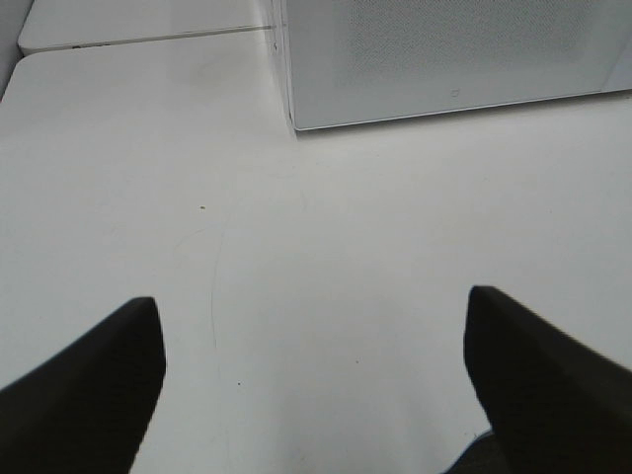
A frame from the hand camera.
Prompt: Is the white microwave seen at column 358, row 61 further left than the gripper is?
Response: no

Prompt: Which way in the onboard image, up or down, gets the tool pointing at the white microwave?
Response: up

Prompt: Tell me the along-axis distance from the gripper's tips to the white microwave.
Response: about 39.7 cm

